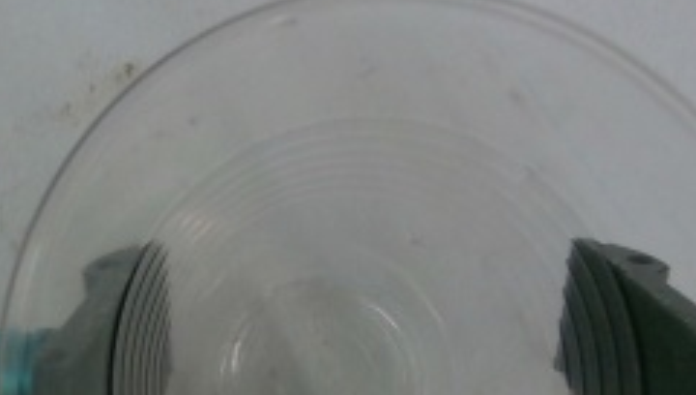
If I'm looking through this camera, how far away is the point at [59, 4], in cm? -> approximately 16.0 cm
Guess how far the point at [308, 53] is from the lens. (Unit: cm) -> approximately 16.6 cm
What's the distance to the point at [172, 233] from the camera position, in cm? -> approximately 13.7 cm
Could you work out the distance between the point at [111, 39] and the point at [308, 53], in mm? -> approximately 50 mm
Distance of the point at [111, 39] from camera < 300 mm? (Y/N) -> Y
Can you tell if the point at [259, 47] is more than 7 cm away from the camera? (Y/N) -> Y
